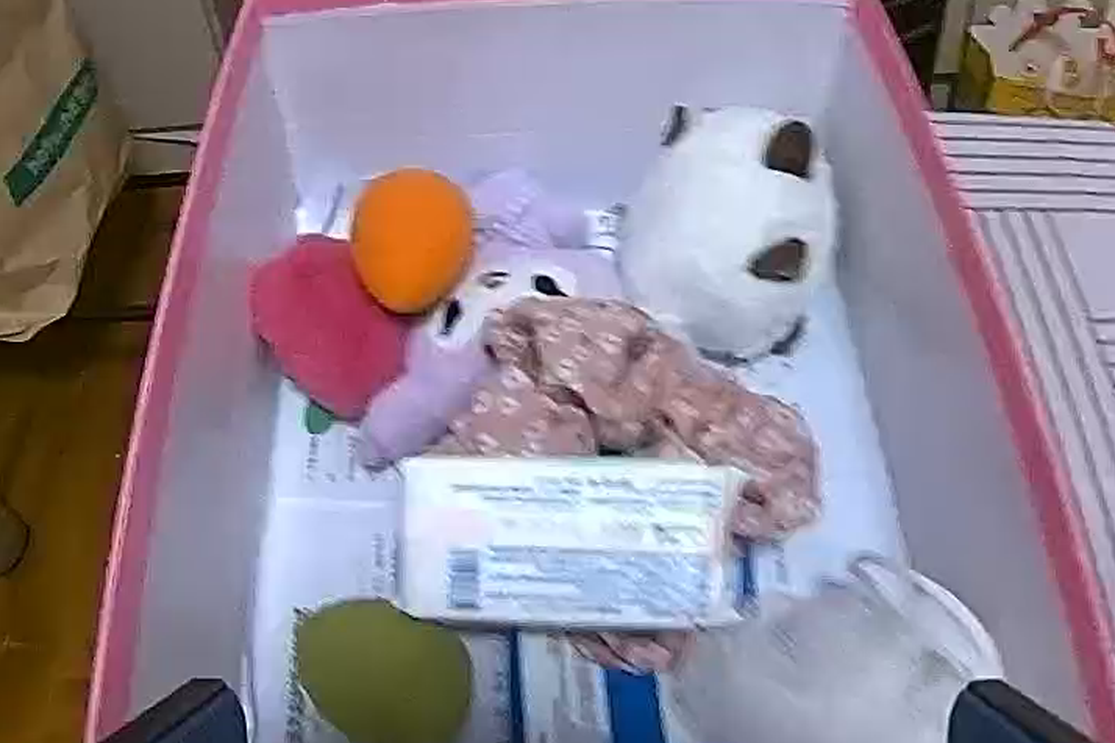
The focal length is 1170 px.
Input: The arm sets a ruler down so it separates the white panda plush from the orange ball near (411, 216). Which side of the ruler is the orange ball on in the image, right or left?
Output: left
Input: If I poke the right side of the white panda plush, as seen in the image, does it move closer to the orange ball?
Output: yes
